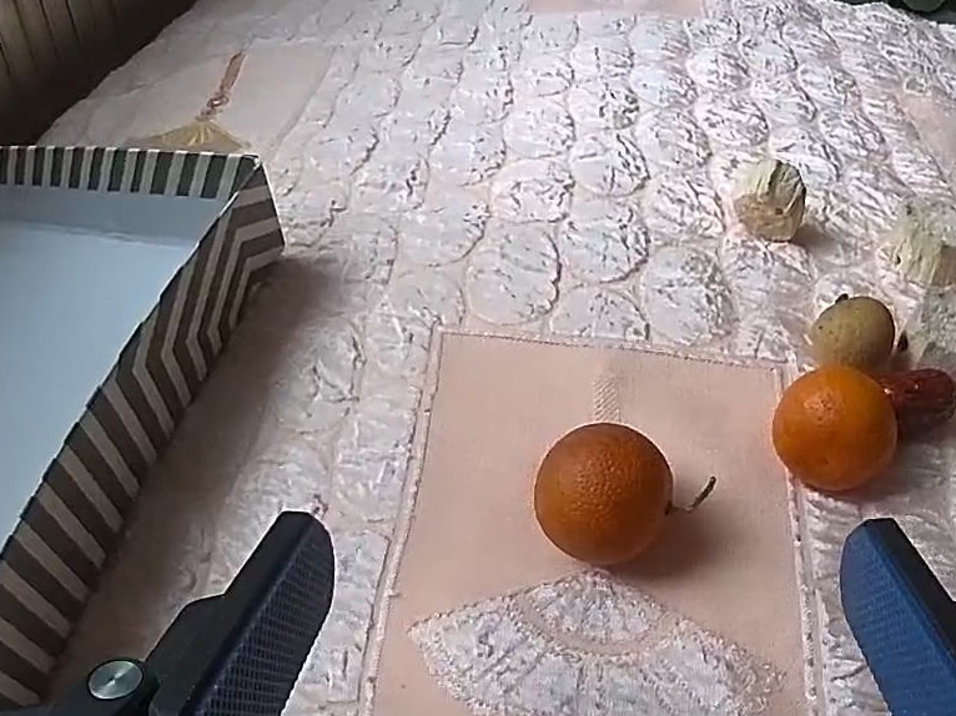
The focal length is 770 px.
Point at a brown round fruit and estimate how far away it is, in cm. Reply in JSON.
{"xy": [604, 480], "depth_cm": 15.8}
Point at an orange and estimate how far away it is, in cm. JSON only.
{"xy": [833, 418], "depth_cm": 17.4}
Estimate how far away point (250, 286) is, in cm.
23.1
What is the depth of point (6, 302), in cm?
23.3
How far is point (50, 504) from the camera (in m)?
0.14
